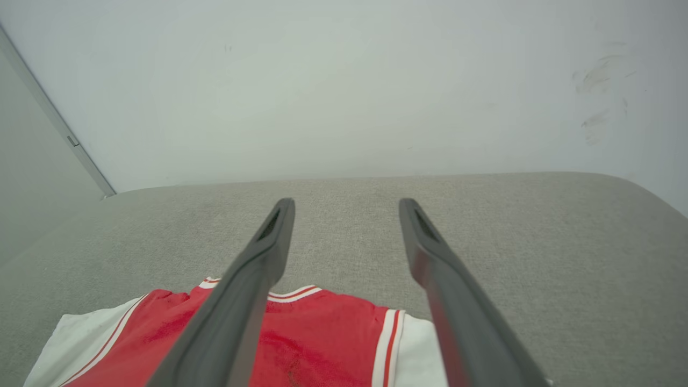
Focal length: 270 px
is point [174, 314] closer than 40cm to the camera
Yes
Would you say the thin grey strip at pixel [53, 115] sits under 200cm away from the camera?
Yes
what is distance of point [206, 274] to the camera
Measure in centimeters.
About 32.5cm
